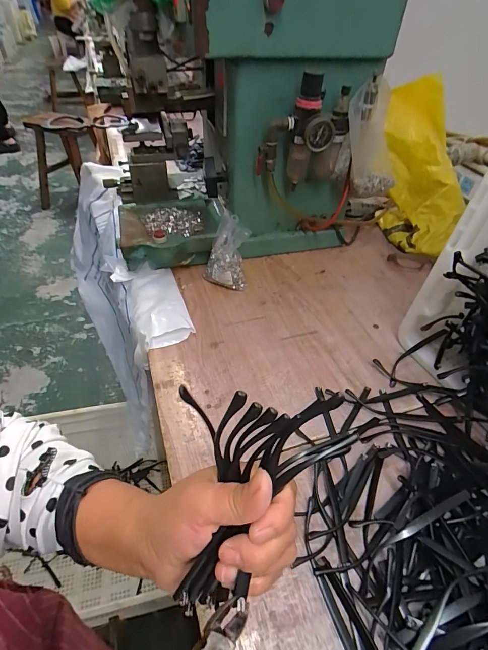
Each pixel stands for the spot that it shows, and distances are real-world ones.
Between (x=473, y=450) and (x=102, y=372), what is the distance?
1269mm

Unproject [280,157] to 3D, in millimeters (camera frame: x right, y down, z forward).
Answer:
(55, -252, 530)

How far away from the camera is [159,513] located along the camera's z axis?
214mm

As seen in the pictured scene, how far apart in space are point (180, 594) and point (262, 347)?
340 millimetres

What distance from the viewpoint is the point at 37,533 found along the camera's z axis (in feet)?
0.843

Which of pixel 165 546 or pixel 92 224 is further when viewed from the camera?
pixel 92 224

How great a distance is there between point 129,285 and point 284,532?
0.505 meters

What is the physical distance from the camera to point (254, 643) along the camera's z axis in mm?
285

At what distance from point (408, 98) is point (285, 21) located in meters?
0.291

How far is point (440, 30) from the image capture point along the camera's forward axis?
1.624ft

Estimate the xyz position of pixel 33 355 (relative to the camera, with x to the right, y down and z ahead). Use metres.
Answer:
(-0.865, 0.127, 1.441)

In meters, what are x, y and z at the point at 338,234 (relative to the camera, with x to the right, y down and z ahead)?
(0.186, -0.179, 0.694)

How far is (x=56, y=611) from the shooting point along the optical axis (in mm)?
368

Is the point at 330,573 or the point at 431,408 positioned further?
the point at 431,408

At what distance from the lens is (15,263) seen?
1854mm

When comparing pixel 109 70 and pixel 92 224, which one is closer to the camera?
pixel 92 224

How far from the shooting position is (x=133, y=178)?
2.338 feet

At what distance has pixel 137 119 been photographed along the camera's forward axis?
669 mm

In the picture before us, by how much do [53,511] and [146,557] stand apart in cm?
8.6

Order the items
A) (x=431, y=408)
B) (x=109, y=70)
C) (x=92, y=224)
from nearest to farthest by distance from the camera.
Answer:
(x=431, y=408) < (x=92, y=224) < (x=109, y=70)

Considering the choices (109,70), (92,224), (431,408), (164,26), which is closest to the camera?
(431,408)

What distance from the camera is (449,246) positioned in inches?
16.23

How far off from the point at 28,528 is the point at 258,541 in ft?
0.584
